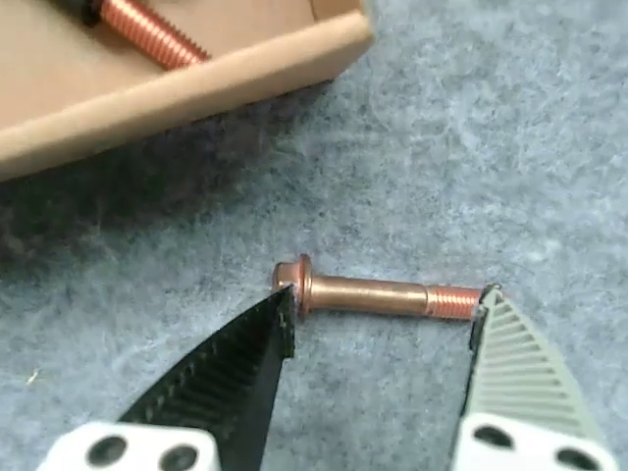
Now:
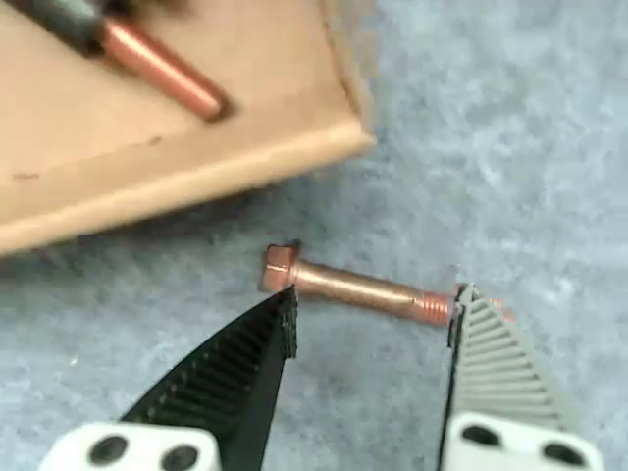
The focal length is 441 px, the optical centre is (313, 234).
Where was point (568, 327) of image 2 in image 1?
[557, 294]
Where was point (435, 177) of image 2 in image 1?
[413, 141]
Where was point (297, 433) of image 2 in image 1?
[289, 447]
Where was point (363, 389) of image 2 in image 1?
[358, 384]
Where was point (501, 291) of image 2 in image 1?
[488, 259]
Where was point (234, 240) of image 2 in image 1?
[215, 219]
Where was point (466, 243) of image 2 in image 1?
[449, 209]
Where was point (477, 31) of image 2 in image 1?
out of view
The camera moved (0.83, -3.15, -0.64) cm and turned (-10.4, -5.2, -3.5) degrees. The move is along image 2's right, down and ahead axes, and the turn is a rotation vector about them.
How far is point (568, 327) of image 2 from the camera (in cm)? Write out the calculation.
In image 1: (557, 294)
Lens distortion: small
Without the rotation = (557, 294) rotated by (10.4, 5.2, 3.5) degrees = (607, 231)
Disparity in y = 231 − 327 = -96 px
Pixels from centre = 231 − 234 = -3 px
Depth = (focal length × move down − pixels from centre × move ahead) ÷ disparity = (441 × (-3.15) − (-3) × (-0.64)) ÷ (-96) = (-1389.15 − 1.92) ÷ (-96) = -1391.07 ÷ (-96) = 14.5 cm
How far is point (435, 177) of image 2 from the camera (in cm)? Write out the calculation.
In image 1: (413, 141)
Lens distortion: small
Without the rotation = (413, 141) rotated by (10.4, 5.2, 3.5) degrees = (472, 58)
Disparity in y = 58 − 177 = -119 px
Pixels from centre = 58 − 234 = -176 px
Depth = (focal length × move down − pixels from centre × move ahead) ÷ disparity = (441 × (-3.15) − (-176) × (-0.64)) ÷ (-119) = (-1389.15 − 112.64) ÷ (-119) = -1501.79 ÷ (-119) = 12.6 cm
